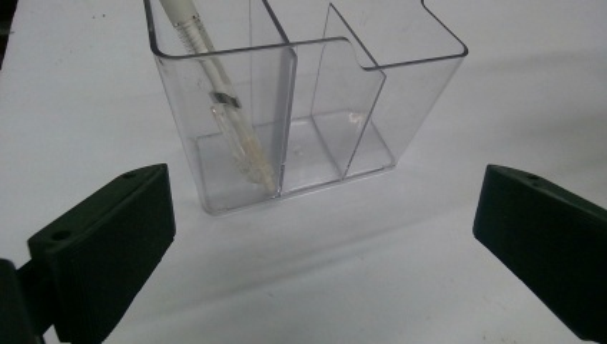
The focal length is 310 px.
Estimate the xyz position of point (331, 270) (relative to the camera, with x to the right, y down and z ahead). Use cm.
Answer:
(1.5, 5.1, 16.3)

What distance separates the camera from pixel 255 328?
0.144 m

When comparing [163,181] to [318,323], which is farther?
[318,323]

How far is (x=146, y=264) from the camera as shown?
7.8 centimetres

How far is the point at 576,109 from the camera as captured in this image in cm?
26.2

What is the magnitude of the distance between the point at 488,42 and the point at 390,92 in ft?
0.788

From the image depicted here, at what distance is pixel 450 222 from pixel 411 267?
1.61 inches

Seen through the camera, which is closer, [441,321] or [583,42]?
[441,321]

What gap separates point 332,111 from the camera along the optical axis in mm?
135

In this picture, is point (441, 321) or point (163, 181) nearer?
point (163, 181)

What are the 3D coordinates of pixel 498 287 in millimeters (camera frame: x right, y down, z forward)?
(107, 63, 168)

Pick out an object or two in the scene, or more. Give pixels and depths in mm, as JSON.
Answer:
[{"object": "pen", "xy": [222, 101], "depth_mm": 109}, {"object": "organizer", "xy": [308, 108], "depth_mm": 128}]

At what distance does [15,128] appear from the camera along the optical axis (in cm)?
18.9

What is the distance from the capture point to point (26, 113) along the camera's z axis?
19.6 centimetres

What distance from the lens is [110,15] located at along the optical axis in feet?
0.859

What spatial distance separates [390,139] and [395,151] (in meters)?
0.017

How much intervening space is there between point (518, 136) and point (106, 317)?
0.274 m

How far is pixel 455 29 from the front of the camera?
1.024 feet
